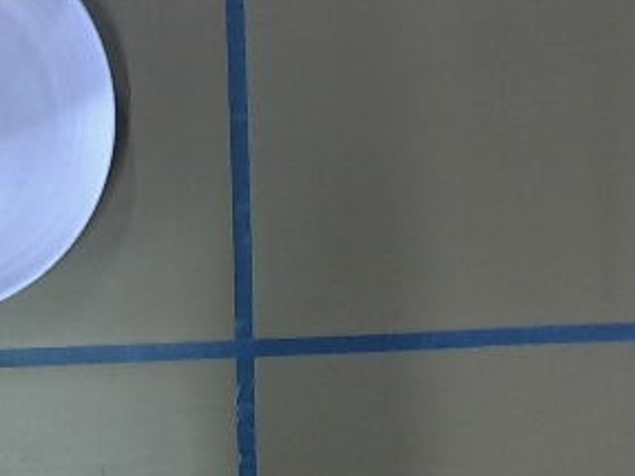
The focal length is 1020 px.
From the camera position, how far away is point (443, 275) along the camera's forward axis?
1.850 feet

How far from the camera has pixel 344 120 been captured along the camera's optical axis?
554mm

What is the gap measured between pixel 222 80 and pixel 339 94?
0.06m

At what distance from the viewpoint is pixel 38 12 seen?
517mm

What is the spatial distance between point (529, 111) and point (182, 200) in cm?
19.2

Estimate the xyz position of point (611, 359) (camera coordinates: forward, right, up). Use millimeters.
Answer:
(578, 162, -68)

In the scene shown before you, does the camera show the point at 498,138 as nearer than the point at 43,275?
No

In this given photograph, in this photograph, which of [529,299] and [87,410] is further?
[529,299]

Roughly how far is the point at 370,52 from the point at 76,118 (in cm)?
15.8

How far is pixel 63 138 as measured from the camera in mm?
525

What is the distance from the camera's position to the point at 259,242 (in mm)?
548

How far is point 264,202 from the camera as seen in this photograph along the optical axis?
0.55m

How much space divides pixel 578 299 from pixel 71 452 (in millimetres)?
288

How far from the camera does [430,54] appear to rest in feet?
1.84

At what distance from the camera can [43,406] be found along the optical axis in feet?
1.75

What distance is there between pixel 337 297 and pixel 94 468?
161mm

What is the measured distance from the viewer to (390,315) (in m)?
0.56

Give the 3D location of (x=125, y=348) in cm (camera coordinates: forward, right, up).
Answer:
(53.8, -10.3, -5.9)

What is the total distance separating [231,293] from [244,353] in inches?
1.31

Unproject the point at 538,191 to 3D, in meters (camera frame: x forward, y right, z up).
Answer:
(0.571, 0.118, 0.024)
